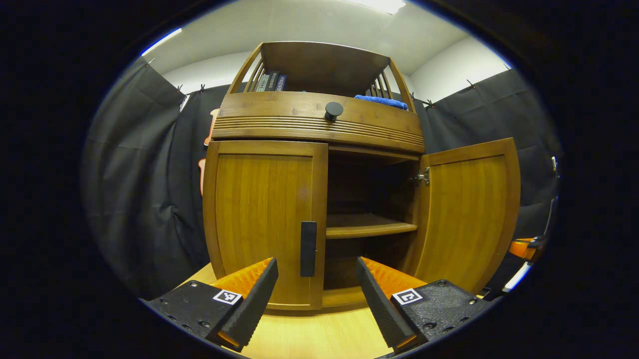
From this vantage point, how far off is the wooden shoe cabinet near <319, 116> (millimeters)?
347
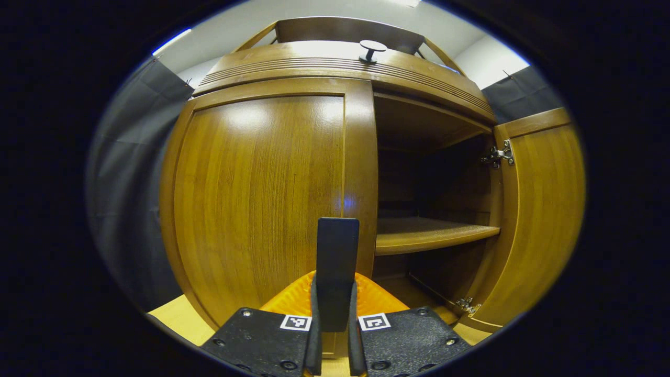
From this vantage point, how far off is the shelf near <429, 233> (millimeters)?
232
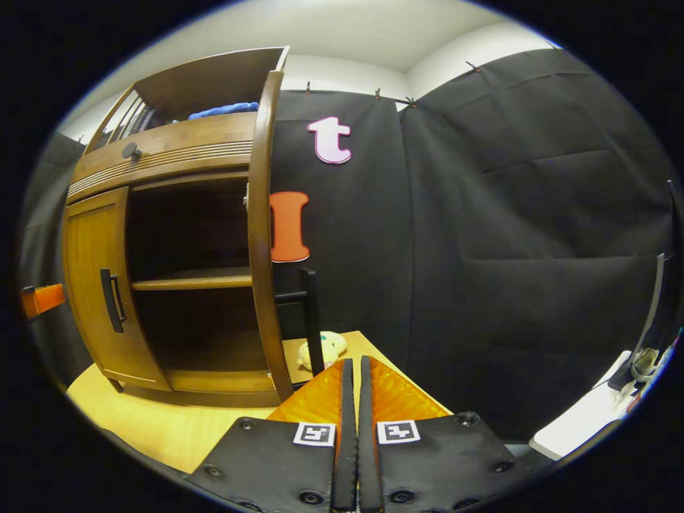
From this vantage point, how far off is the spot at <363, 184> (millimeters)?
1046
